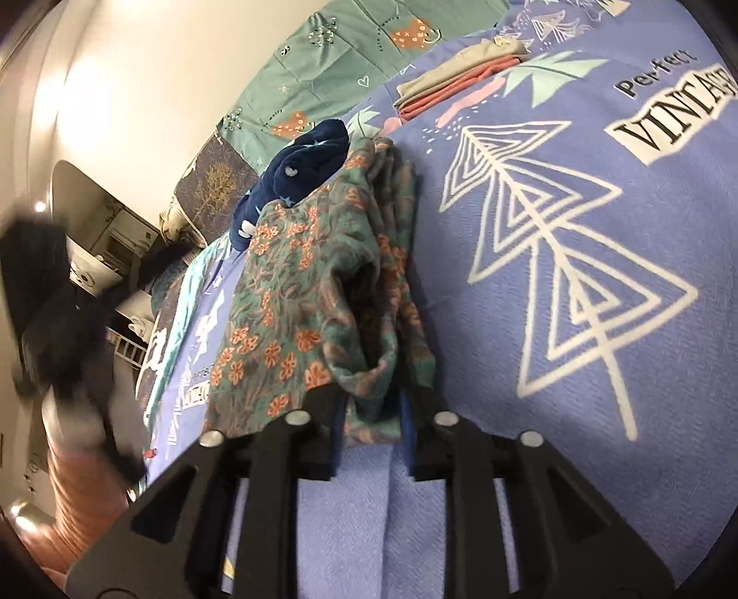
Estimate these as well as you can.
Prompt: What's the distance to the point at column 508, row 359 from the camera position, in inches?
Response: 4 inches

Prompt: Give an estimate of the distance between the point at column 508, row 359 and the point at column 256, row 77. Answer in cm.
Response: 132 centimetres

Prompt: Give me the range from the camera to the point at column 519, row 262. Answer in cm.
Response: 11 centimetres

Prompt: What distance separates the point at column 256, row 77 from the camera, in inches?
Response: 34 inches

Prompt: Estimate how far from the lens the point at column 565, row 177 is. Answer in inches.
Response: 4 inches

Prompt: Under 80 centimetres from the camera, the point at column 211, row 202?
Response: no

